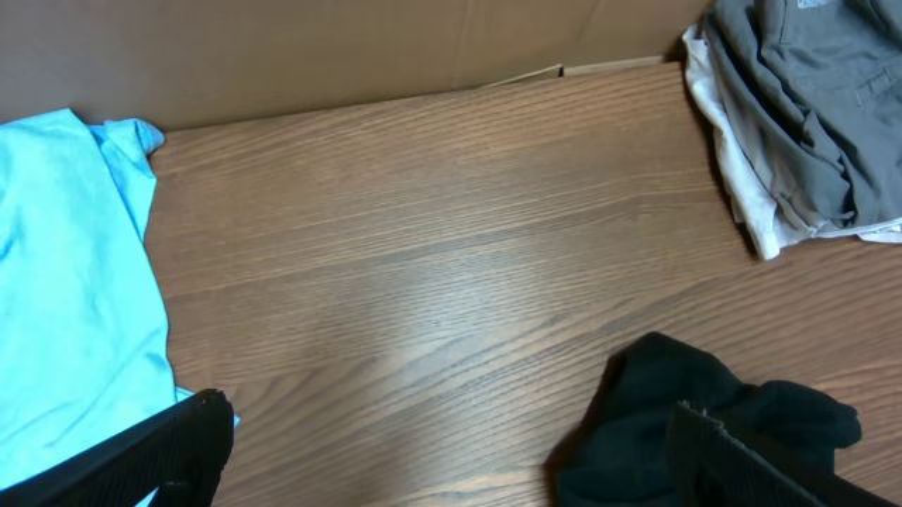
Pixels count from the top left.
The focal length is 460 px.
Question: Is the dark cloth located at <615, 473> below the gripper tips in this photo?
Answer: yes

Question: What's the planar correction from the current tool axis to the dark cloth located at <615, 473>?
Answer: right by 142 millimeters, down by 276 millimeters

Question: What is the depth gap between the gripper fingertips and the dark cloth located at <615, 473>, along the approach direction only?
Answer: 203 millimeters

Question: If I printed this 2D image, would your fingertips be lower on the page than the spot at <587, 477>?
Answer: no

